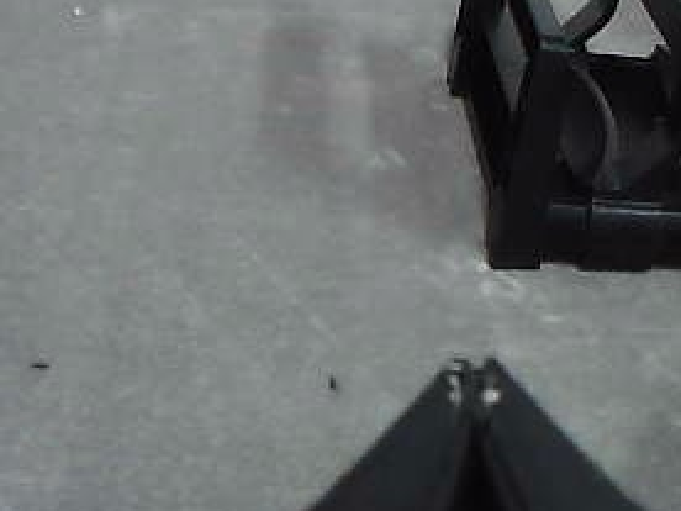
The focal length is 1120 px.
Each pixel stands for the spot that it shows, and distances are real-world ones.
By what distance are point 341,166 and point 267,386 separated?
106mm

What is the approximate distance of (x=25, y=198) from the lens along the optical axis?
351 mm

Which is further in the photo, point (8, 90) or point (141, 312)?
point (8, 90)

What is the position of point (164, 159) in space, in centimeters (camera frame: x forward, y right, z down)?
(37.5, -5.7, -3.2)

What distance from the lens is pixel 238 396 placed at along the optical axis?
0.294 meters

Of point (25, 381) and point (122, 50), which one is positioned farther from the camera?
point (122, 50)

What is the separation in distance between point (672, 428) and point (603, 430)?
2.0cm

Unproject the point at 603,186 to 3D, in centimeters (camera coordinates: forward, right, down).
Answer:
(34.6, 8.3, -2.2)

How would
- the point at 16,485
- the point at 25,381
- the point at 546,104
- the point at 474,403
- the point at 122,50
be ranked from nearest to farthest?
the point at 474,403, the point at 16,485, the point at 25,381, the point at 546,104, the point at 122,50

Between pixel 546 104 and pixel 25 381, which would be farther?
pixel 546 104

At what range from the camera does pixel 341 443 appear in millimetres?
285

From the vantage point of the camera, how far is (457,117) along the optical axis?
41.5 centimetres

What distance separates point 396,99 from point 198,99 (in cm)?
7.3

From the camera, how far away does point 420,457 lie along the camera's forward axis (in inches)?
4.12

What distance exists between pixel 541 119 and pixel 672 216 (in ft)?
0.192

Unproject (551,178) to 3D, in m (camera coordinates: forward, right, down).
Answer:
(0.329, 0.063, -0.023)

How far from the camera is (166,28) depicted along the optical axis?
0.443m

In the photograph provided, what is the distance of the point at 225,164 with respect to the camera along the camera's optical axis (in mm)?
376

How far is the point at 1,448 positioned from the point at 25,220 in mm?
87

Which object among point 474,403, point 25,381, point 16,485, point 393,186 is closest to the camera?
point 474,403

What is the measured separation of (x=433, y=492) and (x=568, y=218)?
0.826 feet

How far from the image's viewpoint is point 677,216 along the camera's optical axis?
1.125ft

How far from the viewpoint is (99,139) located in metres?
0.380
